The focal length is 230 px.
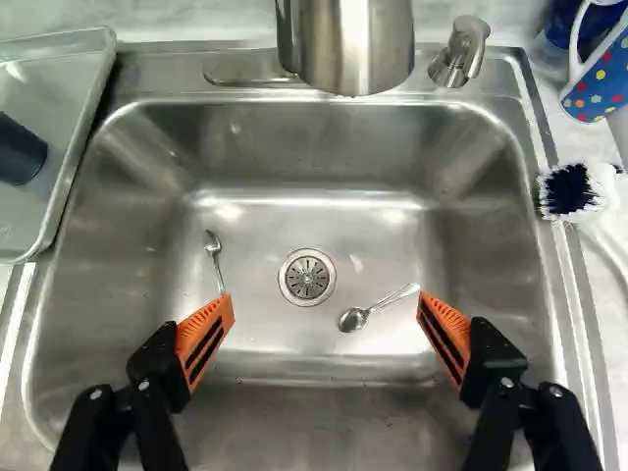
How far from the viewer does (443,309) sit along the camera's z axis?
149mm

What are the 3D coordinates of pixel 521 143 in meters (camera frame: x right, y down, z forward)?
(0.244, -0.124, 0.285)

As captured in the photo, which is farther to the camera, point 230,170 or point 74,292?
point 230,170

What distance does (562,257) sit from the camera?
24.9 centimetres

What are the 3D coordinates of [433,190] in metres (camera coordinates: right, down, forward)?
(0.205, -0.100, 0.437)

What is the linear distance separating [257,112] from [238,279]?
11.60 inches

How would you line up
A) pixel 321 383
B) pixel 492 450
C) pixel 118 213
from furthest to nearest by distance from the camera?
pixel 321 383 > pixel 118 213 > pixel 492 450

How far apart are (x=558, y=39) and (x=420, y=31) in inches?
6.85

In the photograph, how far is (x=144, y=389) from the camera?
0.330 feet

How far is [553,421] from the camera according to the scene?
0.087 meters

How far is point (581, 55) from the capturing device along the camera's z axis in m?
0.269

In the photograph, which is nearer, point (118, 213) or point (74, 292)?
point (74, 292)

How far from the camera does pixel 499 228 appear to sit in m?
0.304

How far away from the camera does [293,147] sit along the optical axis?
14.75 inches

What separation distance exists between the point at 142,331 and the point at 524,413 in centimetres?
47.0

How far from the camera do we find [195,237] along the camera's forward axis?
0.459 metres

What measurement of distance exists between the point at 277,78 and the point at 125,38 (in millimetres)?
250

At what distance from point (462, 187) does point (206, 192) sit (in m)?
0.463

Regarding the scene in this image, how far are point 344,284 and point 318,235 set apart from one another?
109 mm

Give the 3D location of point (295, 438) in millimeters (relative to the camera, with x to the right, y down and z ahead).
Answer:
(-32, 221, 264)

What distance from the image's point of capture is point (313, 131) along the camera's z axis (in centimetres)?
34.5

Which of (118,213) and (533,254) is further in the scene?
(118,213)

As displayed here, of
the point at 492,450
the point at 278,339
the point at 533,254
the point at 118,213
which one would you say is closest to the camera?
the point at 492,450
